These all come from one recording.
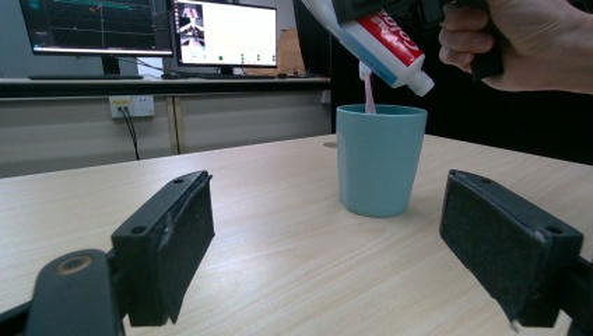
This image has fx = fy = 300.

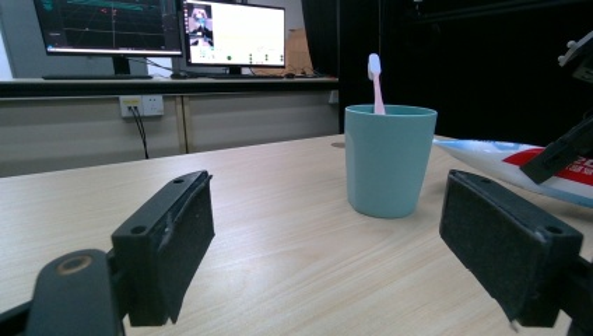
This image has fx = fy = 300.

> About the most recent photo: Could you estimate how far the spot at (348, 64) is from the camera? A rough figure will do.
In camera coordinates, the spot at (348, 64) has a depth of 1442 mm.
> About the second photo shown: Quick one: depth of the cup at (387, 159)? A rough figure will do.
In camera coordinates, the cup at (387, 159) has a depth of 272 mm.
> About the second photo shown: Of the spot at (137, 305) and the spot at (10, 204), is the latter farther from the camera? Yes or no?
yes
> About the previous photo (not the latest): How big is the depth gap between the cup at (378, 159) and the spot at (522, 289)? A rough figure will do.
Measured from the camera, the cup at (378, 159) sits behind the spot at (522, 289) by 210 mm.
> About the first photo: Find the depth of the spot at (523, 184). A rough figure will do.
Along the camera's viewing axis, the spot at (523, 184) is 395 mm out.
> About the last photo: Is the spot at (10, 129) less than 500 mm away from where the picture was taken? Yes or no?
no
